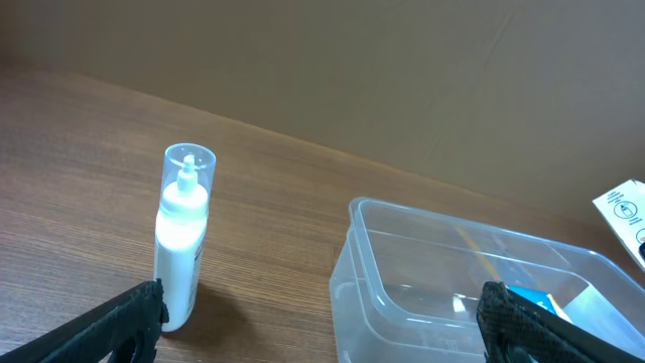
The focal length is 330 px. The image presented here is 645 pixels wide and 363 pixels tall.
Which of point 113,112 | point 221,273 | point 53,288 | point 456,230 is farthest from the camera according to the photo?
point 113,112

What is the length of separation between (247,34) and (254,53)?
0.030 meters

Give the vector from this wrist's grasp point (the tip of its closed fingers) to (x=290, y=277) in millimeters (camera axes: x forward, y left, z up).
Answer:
(228, 31, -60)

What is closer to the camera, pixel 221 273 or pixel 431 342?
pixel 431 342

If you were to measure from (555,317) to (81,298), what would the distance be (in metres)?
0.290

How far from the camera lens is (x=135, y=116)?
48.8 centimetres

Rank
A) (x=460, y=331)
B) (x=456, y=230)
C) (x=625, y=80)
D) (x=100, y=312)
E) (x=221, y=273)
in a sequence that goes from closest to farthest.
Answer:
(x=100, y=312), (x=460, y=331), (x=221, y=273), (x=456, y=230), (x=625, y=80)

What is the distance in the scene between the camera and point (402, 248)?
1.102 feet

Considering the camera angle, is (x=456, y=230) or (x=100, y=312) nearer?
(x=100, y=312)

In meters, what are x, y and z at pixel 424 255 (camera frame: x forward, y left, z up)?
(0.344, -0.106, -0.077)

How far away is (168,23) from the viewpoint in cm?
50.2

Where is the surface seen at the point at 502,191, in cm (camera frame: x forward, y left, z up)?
(68.1, -37.4, -1.8)

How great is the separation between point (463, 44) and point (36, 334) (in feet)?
2.003

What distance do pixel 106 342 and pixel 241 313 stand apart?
216 mm

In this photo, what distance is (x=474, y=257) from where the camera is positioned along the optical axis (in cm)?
35.1

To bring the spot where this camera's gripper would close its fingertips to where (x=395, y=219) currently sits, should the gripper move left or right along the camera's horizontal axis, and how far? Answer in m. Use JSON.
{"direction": "right", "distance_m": 0.070}

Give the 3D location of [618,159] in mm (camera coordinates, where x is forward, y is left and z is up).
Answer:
(643, -586, 45)

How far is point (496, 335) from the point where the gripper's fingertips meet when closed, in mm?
48

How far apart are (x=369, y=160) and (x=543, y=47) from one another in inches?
13.45

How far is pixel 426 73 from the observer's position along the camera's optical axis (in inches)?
21.61

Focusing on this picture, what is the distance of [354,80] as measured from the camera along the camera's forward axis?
0.554m

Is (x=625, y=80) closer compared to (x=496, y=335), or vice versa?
(x=496, y=335)

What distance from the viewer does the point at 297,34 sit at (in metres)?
0.515

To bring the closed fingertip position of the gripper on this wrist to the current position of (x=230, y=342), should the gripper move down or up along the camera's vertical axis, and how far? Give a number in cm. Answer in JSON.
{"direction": "down", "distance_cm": 8.8}

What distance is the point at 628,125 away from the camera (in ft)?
1.982

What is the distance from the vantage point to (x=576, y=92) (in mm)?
569

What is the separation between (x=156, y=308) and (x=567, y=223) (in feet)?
2.749
